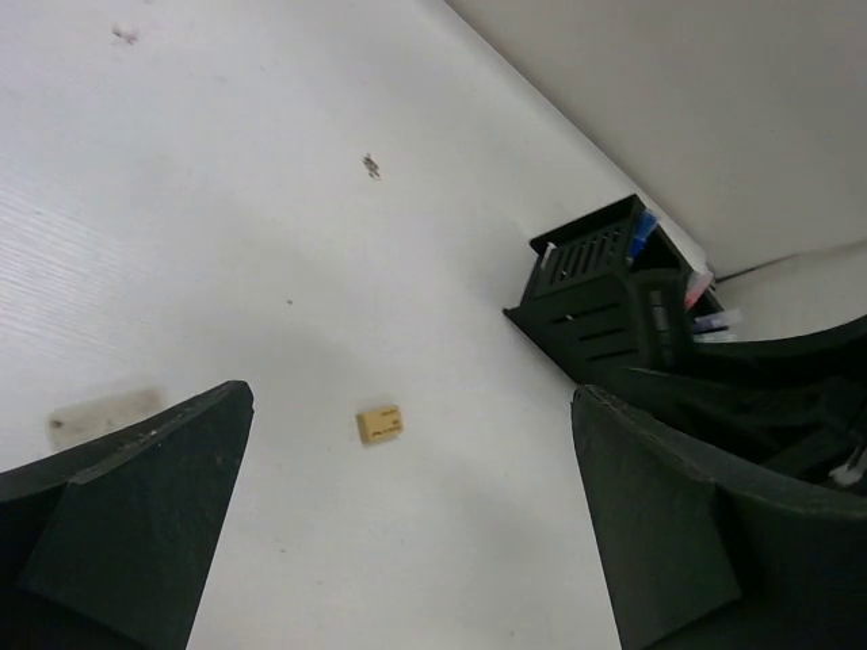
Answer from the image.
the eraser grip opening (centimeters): 3.4
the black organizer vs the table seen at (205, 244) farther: black organizer
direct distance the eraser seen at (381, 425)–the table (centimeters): 17.8
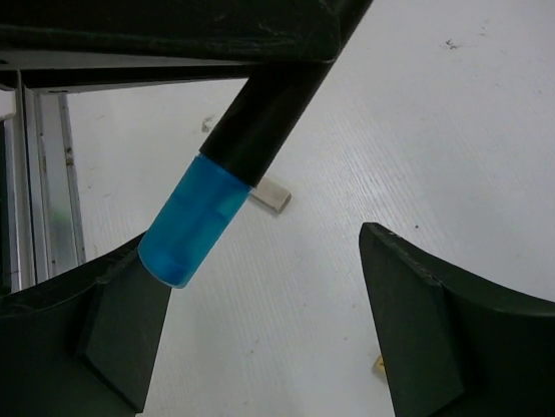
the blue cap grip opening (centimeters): 1.7
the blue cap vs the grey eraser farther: grey eraser
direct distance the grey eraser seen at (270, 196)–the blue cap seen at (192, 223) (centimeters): 25.1
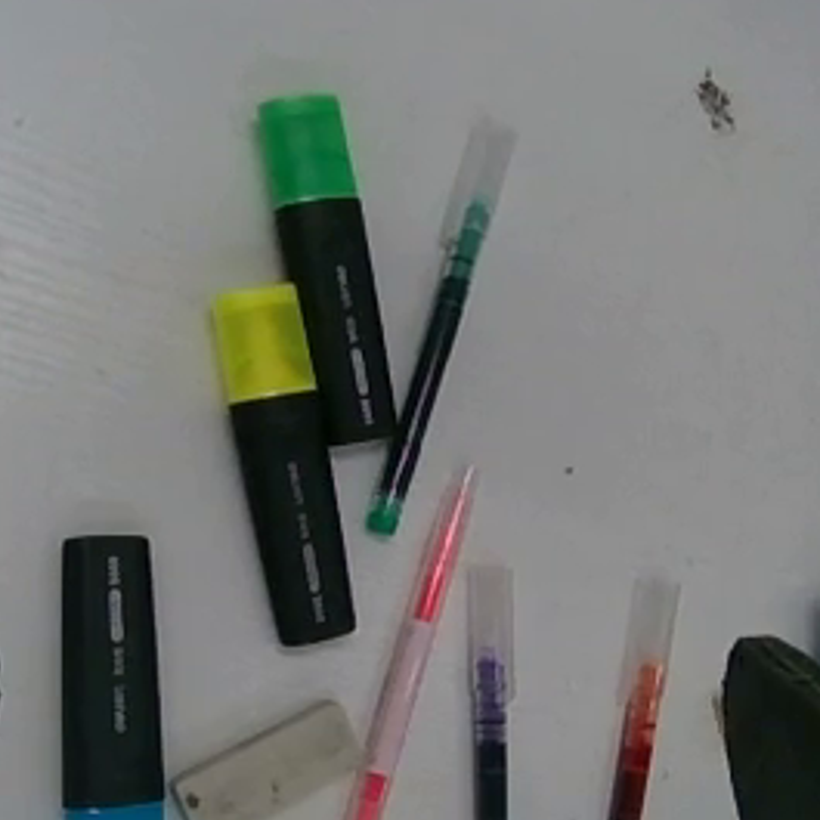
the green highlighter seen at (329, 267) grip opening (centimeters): 2.5
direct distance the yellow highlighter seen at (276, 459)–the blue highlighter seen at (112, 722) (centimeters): 8.6
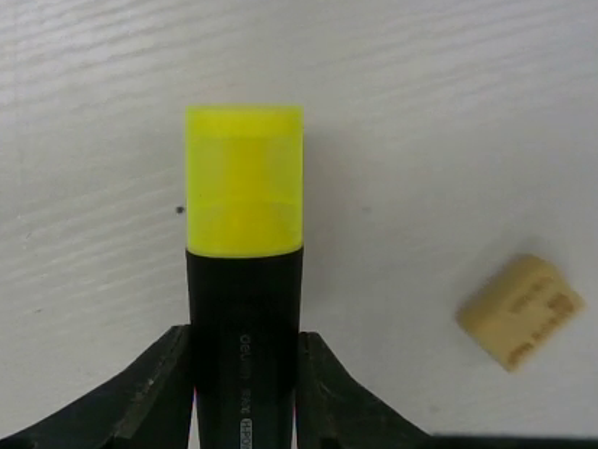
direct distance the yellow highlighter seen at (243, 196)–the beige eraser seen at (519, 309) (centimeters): 10.3
